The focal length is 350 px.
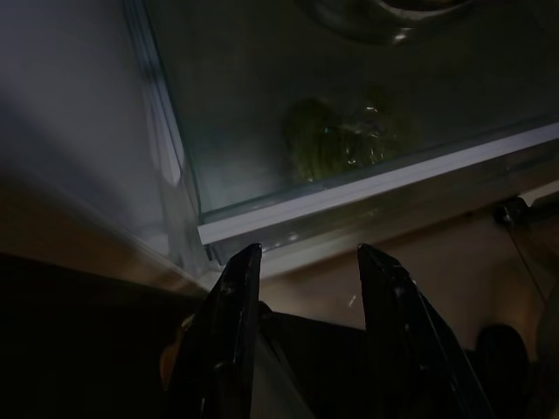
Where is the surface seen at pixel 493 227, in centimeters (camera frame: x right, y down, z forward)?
(38.6, 3.0, 62.3)

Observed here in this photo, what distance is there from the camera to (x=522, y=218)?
604mm

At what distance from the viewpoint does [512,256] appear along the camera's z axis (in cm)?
61.1

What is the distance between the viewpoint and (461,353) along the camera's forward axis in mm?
70

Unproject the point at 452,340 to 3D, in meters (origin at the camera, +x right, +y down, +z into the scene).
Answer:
(0.036, 0.028, 0.073)

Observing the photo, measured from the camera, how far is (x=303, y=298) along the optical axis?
535 millimetres

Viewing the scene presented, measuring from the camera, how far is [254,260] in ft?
0.319

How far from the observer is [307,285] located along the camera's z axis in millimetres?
541

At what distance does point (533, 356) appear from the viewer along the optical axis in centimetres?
56.5

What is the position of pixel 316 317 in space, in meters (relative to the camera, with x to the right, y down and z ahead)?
(0.054, 0.162, 0.527)

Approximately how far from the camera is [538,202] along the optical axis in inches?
23.24

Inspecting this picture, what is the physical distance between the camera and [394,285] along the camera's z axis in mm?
84
